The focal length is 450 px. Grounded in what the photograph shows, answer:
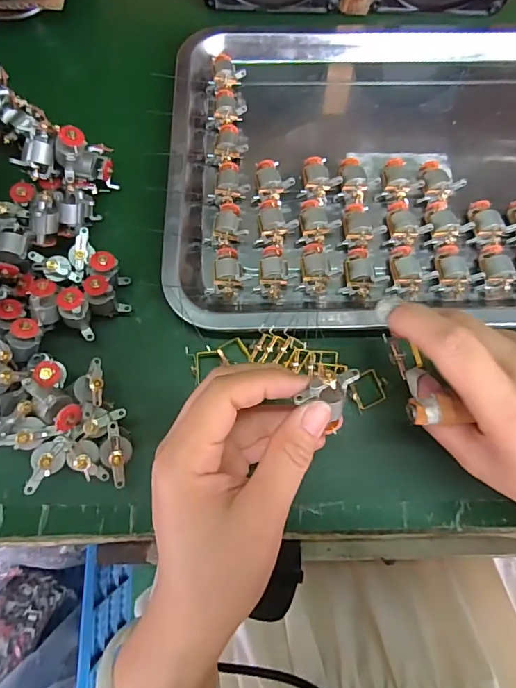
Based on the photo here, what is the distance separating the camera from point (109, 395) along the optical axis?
0.927 ft

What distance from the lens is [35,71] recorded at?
415mm

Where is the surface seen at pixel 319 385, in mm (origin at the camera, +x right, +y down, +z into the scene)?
(28, 17, 209)

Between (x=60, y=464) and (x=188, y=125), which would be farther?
(x=188, y=125)

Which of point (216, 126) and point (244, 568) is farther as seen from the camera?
point (216, 126)

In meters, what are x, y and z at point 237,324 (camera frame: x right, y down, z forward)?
(-0.012, -0.014, 0.277)

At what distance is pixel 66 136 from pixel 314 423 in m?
0.22

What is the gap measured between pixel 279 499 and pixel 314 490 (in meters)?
0.07

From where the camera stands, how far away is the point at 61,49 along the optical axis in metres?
0.40

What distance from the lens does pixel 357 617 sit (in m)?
0.41

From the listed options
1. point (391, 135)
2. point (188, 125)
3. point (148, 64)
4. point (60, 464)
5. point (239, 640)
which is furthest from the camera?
point (391, 135)

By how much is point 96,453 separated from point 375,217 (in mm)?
239

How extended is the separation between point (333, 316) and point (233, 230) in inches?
3.51

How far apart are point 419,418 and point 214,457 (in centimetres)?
9.7

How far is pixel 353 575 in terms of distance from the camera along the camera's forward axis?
1.493 ft

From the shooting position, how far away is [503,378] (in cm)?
18.7

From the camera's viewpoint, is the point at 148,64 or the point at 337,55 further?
the point at 337,55

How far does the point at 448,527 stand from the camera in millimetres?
264

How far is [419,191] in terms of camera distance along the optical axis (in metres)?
0.32

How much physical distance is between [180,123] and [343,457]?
0.26 metres

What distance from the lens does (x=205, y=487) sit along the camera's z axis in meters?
0.20

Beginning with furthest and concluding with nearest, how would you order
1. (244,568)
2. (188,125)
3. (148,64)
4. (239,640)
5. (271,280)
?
(239,640), (148,64), (188,125), (271,280), (244,568)

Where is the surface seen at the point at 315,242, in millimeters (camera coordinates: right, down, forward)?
(39, -70, 297)
